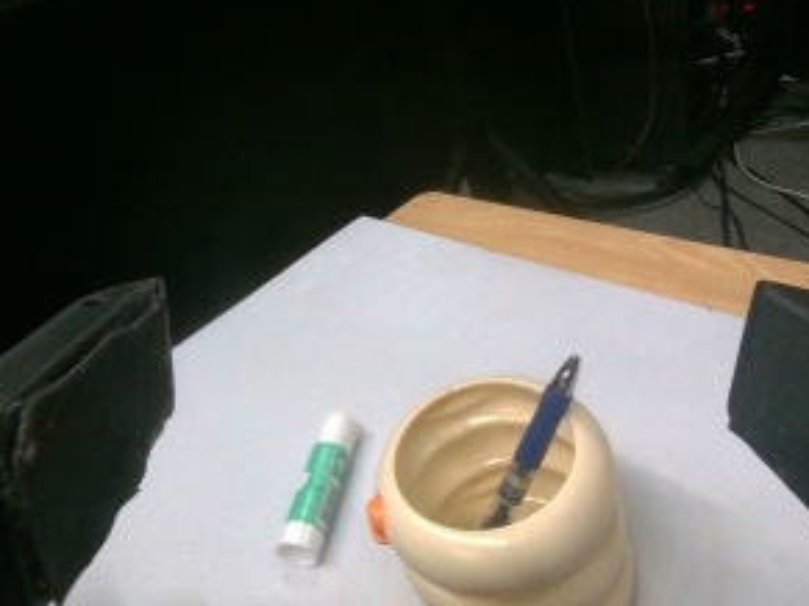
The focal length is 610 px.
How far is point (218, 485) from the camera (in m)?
0.425
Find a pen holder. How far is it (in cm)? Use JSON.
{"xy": [554, 557], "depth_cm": 22.0}
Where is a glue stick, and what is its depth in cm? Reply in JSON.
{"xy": [326, 473], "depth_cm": 37.3}
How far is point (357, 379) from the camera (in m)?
0.473
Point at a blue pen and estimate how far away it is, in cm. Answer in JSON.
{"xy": [560, 390], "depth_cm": 25.3}
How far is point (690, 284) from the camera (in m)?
0.468
